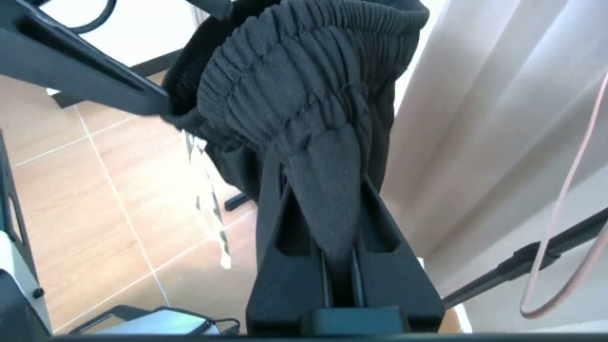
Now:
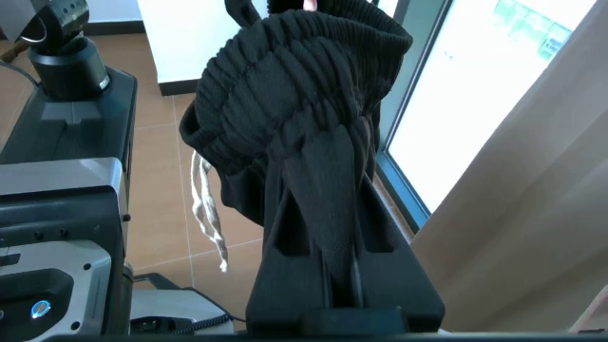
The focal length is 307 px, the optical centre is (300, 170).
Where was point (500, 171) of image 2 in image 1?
[430, 105]
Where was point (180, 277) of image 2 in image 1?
[148, 299]
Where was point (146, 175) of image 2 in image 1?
[74, 202]
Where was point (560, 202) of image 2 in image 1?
[489, 123]
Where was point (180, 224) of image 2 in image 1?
[130, 242]
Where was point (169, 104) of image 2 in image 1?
[74, 116]
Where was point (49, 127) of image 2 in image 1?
out of view
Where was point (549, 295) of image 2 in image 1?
[494, 208]
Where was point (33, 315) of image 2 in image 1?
out of view
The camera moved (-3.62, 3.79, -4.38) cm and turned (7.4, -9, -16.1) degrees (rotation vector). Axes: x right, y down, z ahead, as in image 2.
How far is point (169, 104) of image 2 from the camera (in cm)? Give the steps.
Same point in image 1: (74, 116)
Lens distortion: small
Without the rotation = (74, 116) rotated by (-7.4, 9, 16.1) degrees = (160, 111)
Disparity in x = 160 − 169 = -9 px, too small to triangulate
Estimated depth ≈ 168.9 cm
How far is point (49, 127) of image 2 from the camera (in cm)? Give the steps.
Same point in image 1: out of view, so can't triangulate
Estimated depth ≈ 43.2 cm
